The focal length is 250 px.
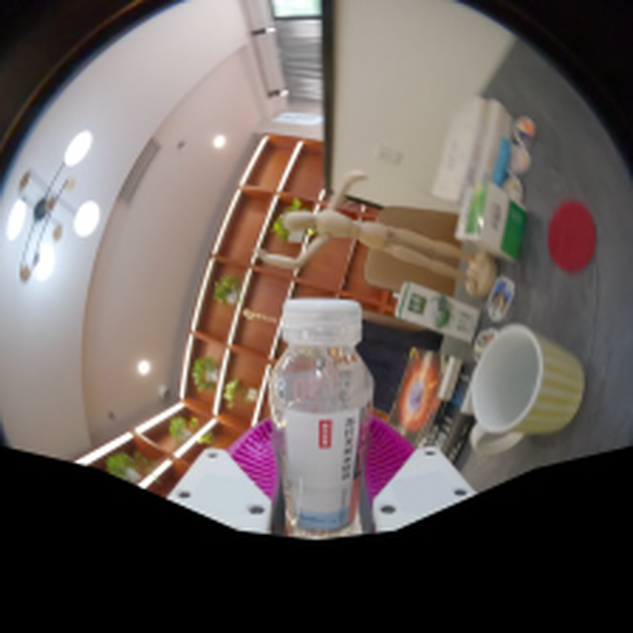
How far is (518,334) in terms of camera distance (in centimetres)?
13.4

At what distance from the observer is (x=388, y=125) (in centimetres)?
63.1

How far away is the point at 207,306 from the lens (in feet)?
7.777

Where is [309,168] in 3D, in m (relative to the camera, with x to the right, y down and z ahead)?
(-0.092, -1.556, 2.284)

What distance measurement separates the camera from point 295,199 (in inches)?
85.25

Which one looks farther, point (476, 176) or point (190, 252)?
point (190, 252)

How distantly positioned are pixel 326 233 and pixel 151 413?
8.793 feet

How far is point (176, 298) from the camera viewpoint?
6.790 feet

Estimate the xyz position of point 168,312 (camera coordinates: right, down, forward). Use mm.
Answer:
(-1398, -27, 2000)

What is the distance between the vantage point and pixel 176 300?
2080 mm

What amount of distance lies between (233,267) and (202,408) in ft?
5.060

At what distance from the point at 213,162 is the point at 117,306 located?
1513mm

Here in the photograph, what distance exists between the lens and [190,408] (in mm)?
2277

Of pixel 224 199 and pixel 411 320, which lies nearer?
pixel 411 320

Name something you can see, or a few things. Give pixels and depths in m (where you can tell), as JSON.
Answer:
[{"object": "counter", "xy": [535, 286]}, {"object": "pale yellow-green mug", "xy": [518, 382], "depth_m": 0.148}]

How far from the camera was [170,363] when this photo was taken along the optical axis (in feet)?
7.303

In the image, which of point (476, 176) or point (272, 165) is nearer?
point (476, 176)

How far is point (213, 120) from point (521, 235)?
2.382 metres
